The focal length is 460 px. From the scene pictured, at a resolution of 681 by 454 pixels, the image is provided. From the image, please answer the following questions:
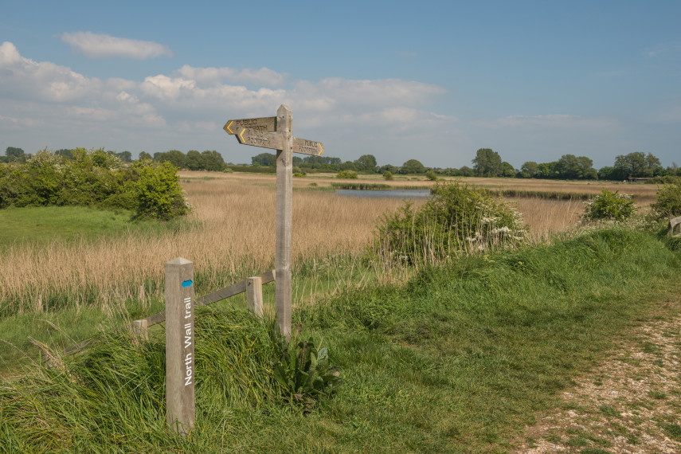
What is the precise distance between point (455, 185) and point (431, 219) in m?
1.03

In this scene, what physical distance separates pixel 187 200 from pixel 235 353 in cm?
2058

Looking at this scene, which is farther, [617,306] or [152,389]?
[617,306]

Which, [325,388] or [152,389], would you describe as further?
[325,388]

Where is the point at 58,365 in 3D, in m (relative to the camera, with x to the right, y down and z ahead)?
(-2.18, 1.07, 3.53)

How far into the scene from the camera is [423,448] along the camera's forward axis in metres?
3.44

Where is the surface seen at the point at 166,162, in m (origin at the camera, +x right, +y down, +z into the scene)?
(-8.15, -3.05, 21.47)

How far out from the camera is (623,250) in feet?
32.6

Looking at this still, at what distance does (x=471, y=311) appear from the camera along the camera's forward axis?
22.5ft

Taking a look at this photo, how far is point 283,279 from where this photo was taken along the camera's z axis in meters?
4.44

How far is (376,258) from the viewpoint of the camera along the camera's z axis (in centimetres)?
1073

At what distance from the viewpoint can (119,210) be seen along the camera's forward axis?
2206 centimetres

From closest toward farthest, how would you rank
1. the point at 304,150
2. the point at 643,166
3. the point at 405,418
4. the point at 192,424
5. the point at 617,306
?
the point at 192,424 → the point at 405,418 → the point at 304,150 → the point at 617,306 → the point at 643,166

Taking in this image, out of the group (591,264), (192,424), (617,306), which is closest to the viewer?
(192,424)

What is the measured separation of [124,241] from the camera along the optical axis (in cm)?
1375

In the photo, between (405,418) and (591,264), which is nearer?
(405,418)

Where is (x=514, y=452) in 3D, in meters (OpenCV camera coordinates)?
(1.30, 1.69, 3.44)

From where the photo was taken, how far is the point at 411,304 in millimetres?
7074

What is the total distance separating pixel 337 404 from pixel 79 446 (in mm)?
1963

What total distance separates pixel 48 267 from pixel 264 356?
27.5 ft

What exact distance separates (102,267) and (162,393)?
813cm

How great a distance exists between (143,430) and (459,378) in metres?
2.98

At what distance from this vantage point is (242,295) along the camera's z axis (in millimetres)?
9164
